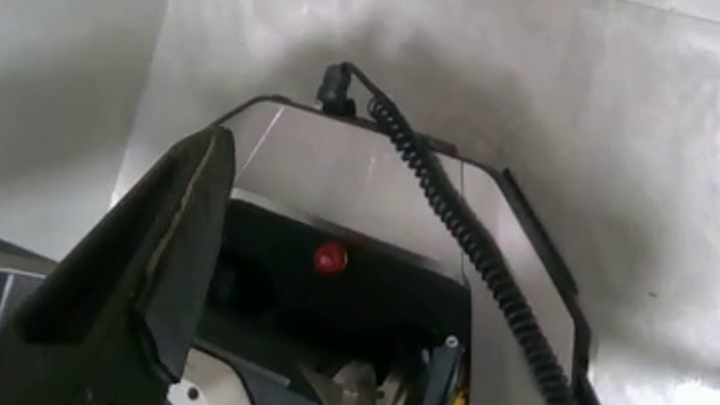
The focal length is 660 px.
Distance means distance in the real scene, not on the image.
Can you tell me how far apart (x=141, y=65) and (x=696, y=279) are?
0.761 metres

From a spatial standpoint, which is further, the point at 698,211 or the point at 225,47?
the point at 225,47

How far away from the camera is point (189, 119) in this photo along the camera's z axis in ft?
3.157

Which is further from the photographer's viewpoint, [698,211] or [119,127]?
[119,127]

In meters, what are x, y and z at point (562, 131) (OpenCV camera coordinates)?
(0.233, -0.081, 0.724)

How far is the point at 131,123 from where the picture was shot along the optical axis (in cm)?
96.5

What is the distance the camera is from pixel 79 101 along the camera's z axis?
0.872 metres

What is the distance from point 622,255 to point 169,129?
647 mm

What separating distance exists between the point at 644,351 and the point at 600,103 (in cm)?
28.0

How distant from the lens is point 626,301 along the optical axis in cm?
70.1

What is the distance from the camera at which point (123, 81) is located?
36.13 inches

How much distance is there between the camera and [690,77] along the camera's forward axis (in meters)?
0.664

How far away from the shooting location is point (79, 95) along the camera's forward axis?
2.847ft

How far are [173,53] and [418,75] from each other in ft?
1.263

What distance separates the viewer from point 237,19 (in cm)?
94.3

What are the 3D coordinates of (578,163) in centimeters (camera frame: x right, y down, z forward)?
(24.8, -4.4, 71.6)

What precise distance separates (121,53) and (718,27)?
738mm

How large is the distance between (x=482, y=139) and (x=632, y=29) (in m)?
0.211

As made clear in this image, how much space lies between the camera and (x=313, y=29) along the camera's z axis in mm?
884

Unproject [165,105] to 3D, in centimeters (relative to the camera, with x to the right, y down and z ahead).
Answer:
(-27.4, -14.1, 97.1)
